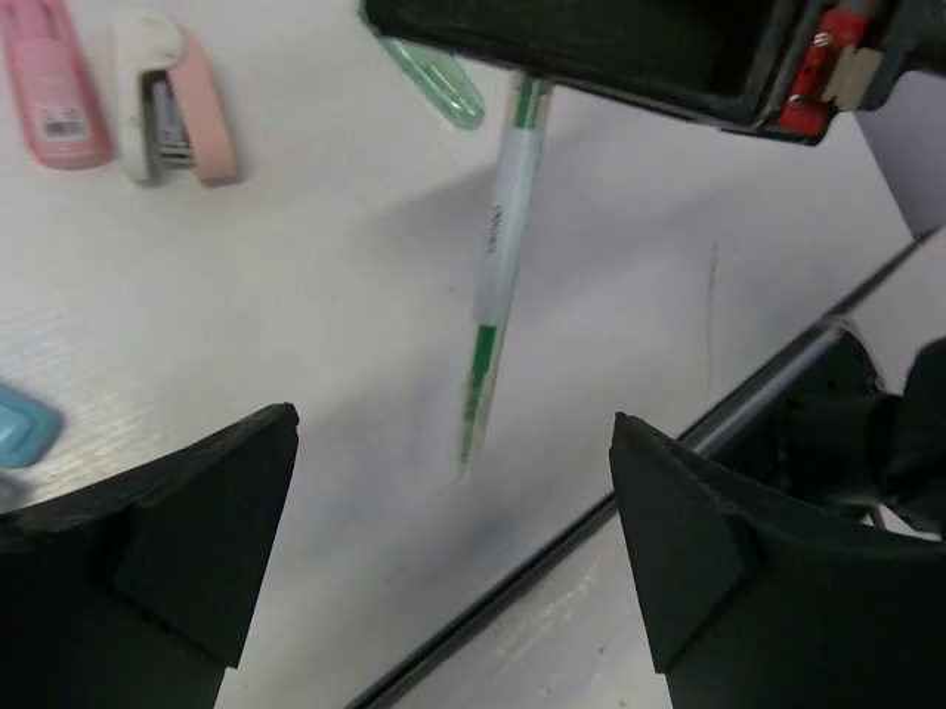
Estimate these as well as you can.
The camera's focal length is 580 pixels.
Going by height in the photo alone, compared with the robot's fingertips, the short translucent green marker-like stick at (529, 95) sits higher.
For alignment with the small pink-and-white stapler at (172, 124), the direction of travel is left.
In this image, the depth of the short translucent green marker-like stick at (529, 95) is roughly 132 mm.
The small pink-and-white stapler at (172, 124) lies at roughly 233 mm from the camera.
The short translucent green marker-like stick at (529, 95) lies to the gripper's right.
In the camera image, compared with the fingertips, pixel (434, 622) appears lower.
